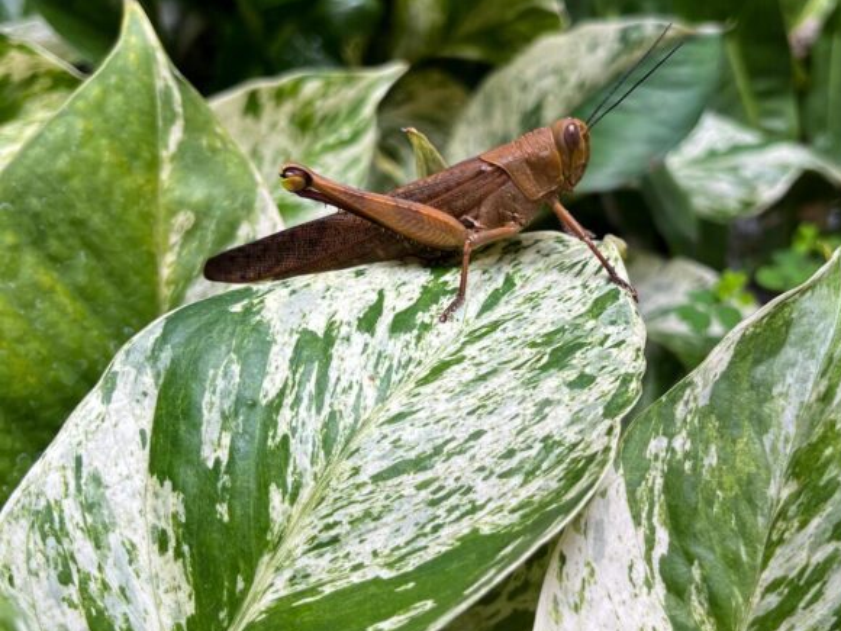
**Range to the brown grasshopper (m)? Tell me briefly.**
The distance between the lens and the brown grasshopper is 0.280 metres.

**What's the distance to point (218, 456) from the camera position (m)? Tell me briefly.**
The distance from the camera to point (218, 456) is 0.244 metres.

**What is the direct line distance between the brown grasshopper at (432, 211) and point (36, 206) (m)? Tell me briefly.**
The distance of the brown grasshopper at (432, 211) from point (36, 206) is about 0.057 metres.

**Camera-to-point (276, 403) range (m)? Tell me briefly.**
Point (276, 403) lies at roughly 0.247 metres from the camera.

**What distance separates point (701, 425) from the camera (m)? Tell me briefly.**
Point (701, 425) has a depth from the camera of 0.236 metres.

